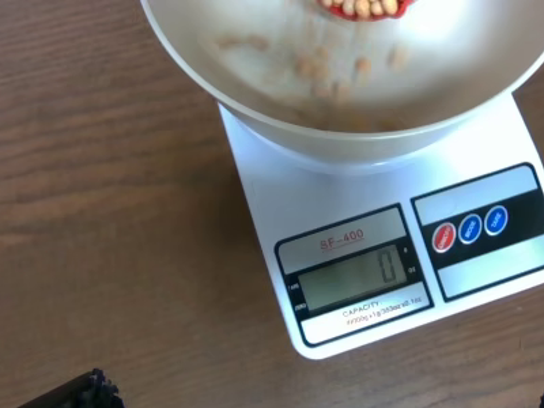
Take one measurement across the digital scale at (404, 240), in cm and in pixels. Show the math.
Actual span ≈ 15.0 cm
Edges: (258, 238), (533, 147)
Span in the image = √((533 − 258)² + (238 − 147)²) = 290 px
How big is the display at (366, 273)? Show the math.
Actual span ≈ 5.1 cm
Edges: (304, 293), (401, 263)
Span in the image = √((401 − 304)² + (293 − 263)²) = 102 px
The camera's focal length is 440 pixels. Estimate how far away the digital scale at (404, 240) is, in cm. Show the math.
Depth = focal length × actual span ÷ span in the image = 440 × 15.0 ÷ 290 = 22.8 cm
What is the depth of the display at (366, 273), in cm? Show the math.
Depth = focal length × actual span ÷ span in the image = 440 × 5.1 ÷ 102 = 22.0 cm
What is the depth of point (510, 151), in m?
0.230
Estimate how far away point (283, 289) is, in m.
0.219
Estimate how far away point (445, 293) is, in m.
0.222
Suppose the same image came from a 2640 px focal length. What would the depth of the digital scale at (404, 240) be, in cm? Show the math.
Depth = focal length × actual span ÷ span in the image = 2640 × 15.0 ÷ 290 = 136.6 cm
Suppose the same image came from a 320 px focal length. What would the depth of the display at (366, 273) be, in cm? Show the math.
Depth = focal length × actual span ÷ span in the image = 320 × 5.1 ÷ 102 = 16.0 cm
